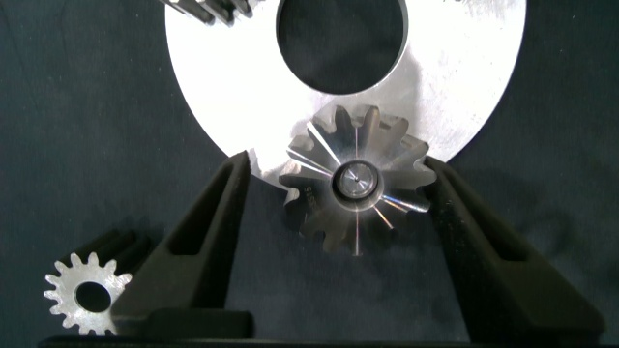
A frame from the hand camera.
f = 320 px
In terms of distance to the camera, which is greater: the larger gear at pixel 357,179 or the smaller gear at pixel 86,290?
The smaller gear.

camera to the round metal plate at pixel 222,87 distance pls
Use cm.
12.8 cm.

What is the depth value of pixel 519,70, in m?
0.128 m.

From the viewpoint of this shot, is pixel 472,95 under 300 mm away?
Yep.

